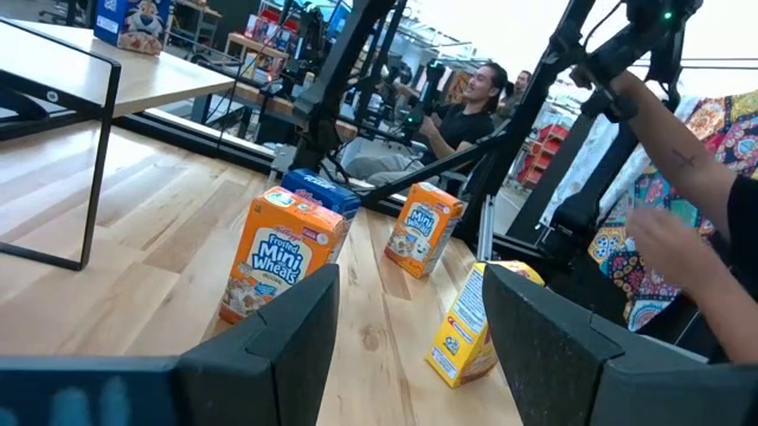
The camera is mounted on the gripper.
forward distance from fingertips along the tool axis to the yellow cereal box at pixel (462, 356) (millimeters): 205
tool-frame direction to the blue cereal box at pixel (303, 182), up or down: down
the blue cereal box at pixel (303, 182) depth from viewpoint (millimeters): 383
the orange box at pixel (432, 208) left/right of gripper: right
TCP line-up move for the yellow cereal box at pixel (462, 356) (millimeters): right: 67 / down: 198
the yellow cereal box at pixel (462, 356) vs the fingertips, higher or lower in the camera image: lower
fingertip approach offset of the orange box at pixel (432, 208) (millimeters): 427
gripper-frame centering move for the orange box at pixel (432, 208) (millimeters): right: 62 / down: 123
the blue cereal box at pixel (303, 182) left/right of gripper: left
